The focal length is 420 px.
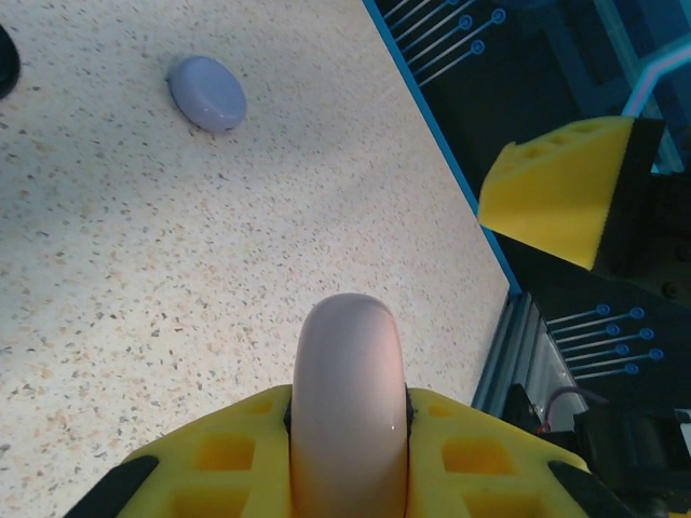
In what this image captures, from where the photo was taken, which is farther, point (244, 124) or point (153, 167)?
point (244, 124)

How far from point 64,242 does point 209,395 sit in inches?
3.92

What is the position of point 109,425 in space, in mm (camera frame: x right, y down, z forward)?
(-99, 71, 175)

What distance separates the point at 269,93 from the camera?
1.098 feet

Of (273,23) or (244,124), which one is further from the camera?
(273,23)

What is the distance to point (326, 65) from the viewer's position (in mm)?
421

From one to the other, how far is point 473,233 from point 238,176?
1.256ft

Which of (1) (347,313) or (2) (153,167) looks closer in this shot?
(1) (347,313)

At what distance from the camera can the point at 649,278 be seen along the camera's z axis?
163 millimetres

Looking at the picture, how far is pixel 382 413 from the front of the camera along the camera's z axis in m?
0.066

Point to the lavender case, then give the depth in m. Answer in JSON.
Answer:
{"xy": [208, 93], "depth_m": 0.256}

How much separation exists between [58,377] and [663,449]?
1.350ft

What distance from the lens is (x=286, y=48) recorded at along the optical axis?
1.235ft

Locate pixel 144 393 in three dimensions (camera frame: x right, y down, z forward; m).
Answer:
(-0.092, 0.062, 0.190)

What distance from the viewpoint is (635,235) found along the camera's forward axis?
0.166 meters

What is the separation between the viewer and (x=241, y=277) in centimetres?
25.4

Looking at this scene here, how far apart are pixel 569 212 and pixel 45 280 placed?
0.211 metres

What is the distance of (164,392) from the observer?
19.7cm
